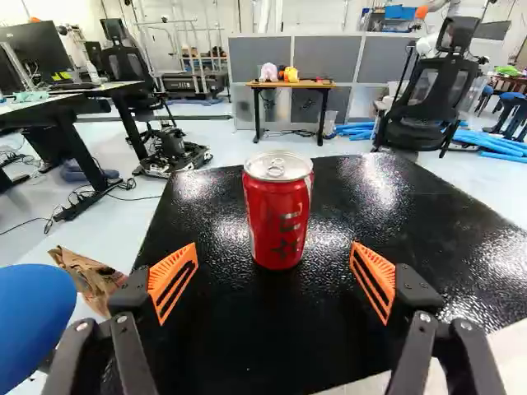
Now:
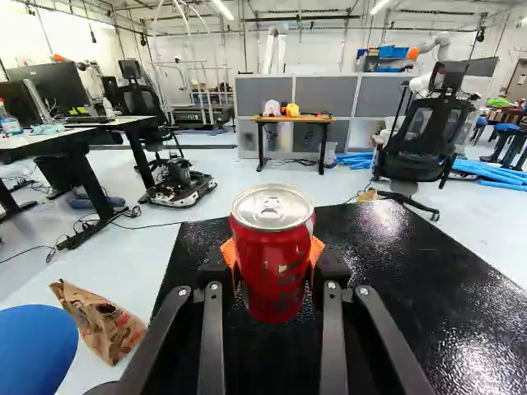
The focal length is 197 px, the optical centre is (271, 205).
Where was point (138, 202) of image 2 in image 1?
[132, 174]
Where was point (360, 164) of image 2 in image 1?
[360, 134]
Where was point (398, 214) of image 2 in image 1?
[397, 164]
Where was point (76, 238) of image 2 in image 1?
[73, 209]
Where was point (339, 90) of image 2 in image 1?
[341, 51]
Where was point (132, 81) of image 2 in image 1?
[117, 42]
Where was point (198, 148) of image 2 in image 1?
[192, 119]
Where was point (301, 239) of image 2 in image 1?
moved
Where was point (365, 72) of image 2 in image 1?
[369, 32]
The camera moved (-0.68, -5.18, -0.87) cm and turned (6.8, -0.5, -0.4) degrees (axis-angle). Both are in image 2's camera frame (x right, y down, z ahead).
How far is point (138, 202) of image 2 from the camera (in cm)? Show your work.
In image 1: (132, 174)
Lens distortion: small
With the camera's turn undone = (132, 174) rotated by (-6.8, 0.5, 0.4) degrees = (136, 197)
Disparity in y = 197 - 202 = -5 px, too small to triangulate
Depth ≈ 201.1 cm
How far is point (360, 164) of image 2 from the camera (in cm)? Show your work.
In image 1: (360, 134)
Lens distortion: small
With the camera's turn undone = (360, 134) rotated by (-6.8, 0.5, 0.4) degrees = (359, 160)
Disparity in y = 160 - 164 = -4 px, too small to triangulate
Depth ≈ 281.5 cm
